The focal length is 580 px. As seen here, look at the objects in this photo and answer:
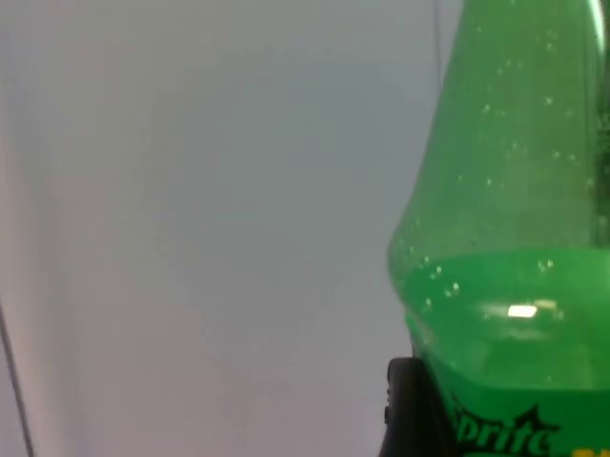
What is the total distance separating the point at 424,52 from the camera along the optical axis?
38.2 cm

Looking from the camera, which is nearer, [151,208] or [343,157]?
[151,208]

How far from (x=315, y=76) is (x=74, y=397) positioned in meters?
0.225

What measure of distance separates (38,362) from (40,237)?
0.207 feet

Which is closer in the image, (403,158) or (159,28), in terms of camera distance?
(159,28)

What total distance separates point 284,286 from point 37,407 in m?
0.166

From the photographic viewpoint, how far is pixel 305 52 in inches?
13.54

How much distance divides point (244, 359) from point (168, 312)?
0.234 ft

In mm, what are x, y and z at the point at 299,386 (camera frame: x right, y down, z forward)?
(-7, 108, 429)

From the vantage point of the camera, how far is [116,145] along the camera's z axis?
0.990 ft

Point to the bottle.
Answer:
[515,287]

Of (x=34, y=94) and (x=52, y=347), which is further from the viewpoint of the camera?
(x=52, y=347)

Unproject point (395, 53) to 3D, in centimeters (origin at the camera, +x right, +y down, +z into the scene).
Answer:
(5.5, -11.8, 37.3)

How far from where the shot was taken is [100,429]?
0.323 m

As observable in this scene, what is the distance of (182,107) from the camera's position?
317 mm

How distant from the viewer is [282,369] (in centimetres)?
41.3

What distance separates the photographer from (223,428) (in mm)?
384

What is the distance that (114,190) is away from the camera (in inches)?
12.04
